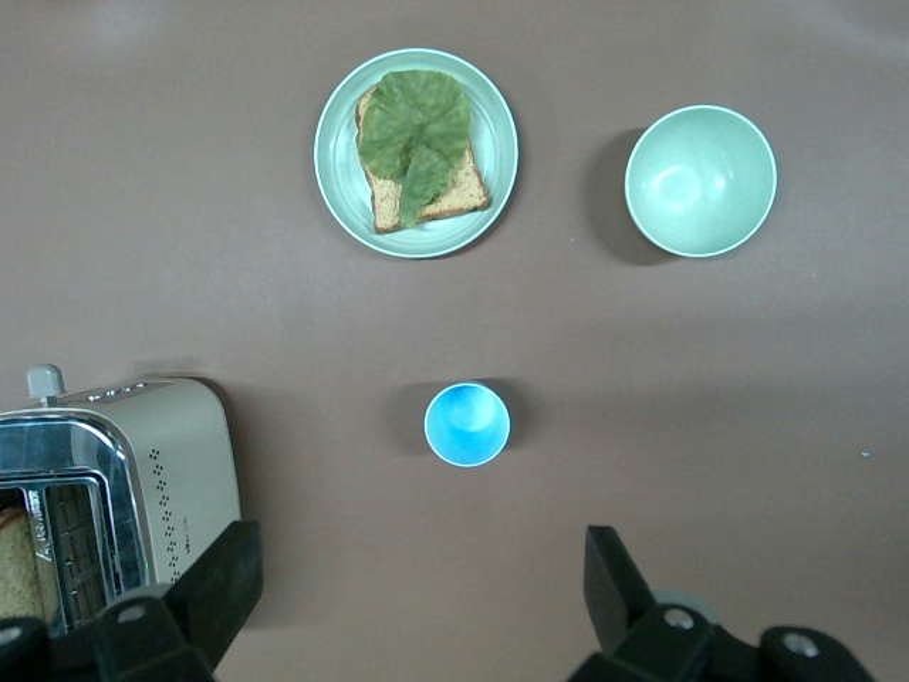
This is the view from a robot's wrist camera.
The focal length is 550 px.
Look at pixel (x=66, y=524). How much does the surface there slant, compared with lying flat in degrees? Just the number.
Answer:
30
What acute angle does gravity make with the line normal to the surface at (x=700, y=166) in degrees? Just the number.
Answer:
22
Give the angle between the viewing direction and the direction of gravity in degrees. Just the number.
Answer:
6
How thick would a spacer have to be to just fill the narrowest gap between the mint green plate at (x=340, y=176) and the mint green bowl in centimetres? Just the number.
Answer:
10.1
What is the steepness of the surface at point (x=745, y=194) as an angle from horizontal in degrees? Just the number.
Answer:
56
